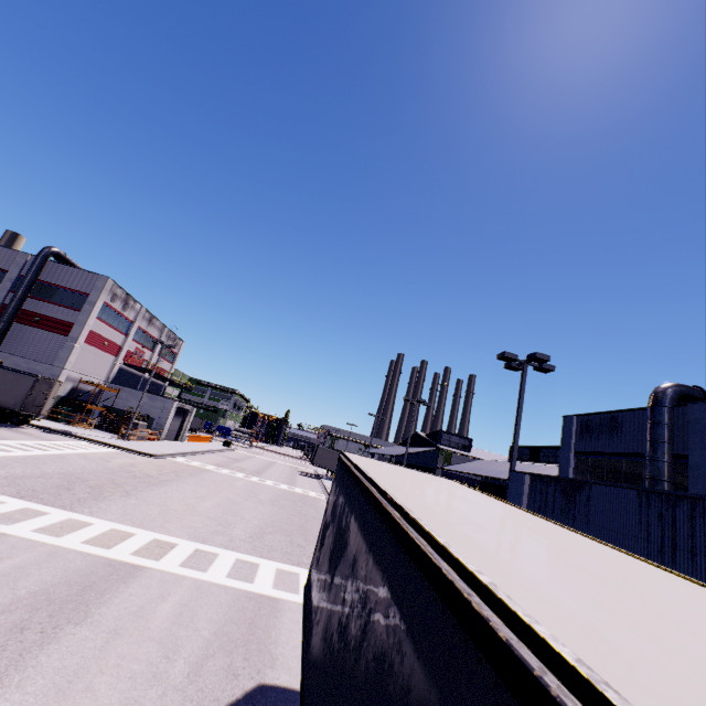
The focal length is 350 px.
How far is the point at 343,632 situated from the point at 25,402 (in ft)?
107

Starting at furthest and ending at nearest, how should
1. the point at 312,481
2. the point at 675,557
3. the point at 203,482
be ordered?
the point at 312,481
the point at 203,482
the point at 675,557

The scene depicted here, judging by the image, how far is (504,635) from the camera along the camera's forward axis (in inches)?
49.4

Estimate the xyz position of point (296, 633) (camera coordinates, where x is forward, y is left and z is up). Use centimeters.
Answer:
(831, 134, -661)

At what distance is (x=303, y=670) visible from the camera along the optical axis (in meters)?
4.73

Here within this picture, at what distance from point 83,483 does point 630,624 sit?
20.4 metres

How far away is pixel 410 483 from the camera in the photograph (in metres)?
4.86

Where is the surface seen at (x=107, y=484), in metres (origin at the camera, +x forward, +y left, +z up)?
(17.03, 11.84, -6.36)

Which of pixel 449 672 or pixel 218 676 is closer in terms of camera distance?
pixel 449 672

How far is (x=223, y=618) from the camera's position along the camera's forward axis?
8.14 meters

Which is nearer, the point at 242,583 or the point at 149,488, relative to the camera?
the point at 242,583

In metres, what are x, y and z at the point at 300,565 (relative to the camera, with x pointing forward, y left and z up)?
(13.04, 1.94, -7.84)

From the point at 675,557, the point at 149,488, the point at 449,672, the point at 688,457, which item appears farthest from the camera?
the point at 149,488

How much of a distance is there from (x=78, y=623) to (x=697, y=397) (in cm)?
2372

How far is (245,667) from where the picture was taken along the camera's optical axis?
6.66m

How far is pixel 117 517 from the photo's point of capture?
1286cm

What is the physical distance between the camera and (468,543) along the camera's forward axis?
2182 mm

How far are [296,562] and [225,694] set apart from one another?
25.3 feet

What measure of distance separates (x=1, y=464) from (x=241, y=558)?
40.6 feet

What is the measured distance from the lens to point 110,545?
10.4 m

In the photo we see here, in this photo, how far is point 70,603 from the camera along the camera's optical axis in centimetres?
716

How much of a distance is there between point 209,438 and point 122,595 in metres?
58.8

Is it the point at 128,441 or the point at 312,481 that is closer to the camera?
the point at 128,441
